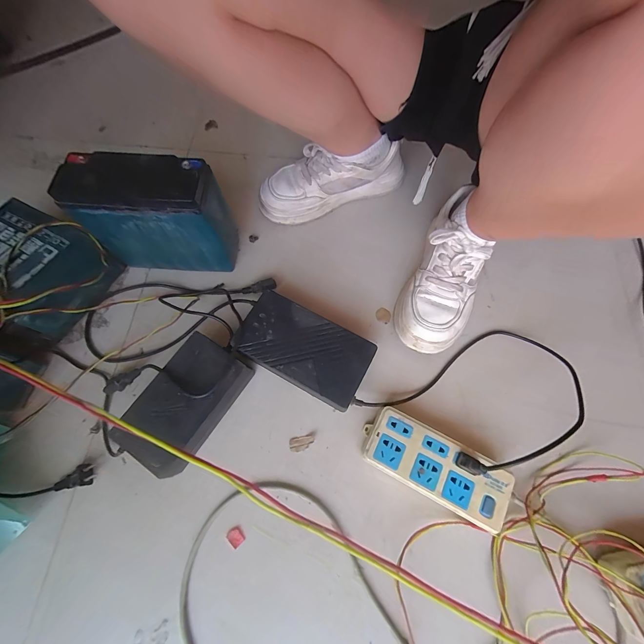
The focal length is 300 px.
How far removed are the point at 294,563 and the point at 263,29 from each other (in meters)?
0.526

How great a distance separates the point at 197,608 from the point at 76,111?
0.800 metres

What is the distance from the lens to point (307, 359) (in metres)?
0.392

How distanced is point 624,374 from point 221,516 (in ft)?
2.018

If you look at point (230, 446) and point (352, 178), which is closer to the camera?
point (230, 446)

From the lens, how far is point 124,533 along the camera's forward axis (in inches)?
14.93

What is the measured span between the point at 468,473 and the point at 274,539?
0.258 m

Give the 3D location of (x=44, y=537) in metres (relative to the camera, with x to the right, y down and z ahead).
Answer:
(-0.345, 0.268, 0.368)

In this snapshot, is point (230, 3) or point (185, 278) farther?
point (185, 278)

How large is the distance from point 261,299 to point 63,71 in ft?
1.794

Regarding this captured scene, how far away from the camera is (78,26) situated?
78.0 cm

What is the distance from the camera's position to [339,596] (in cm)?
35.5

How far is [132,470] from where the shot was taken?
0.399 metres

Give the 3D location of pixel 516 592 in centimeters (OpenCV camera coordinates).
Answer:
(23.7, 32.8, 35.9)

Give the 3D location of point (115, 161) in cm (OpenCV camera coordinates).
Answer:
(-25.1, -19.4, 35.9)

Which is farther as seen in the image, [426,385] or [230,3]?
[426,385]

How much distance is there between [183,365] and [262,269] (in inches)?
8.00

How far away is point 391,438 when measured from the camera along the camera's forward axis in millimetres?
384

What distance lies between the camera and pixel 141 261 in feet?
1.555

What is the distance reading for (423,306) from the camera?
1.363ft

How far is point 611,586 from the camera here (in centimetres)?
34.2
